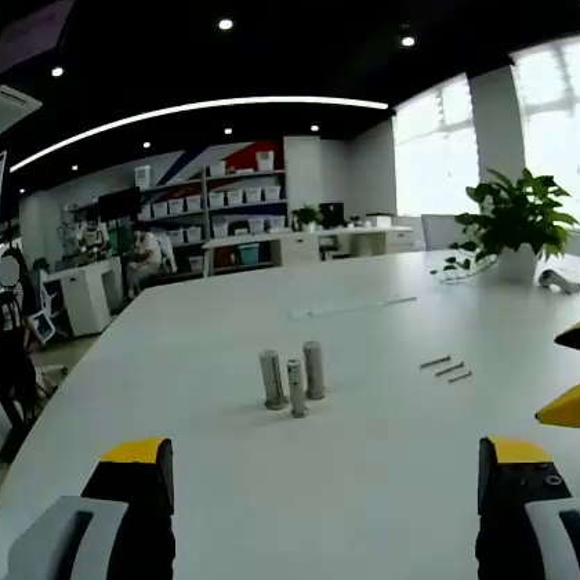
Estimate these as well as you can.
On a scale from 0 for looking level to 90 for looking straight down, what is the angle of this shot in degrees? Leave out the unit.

14

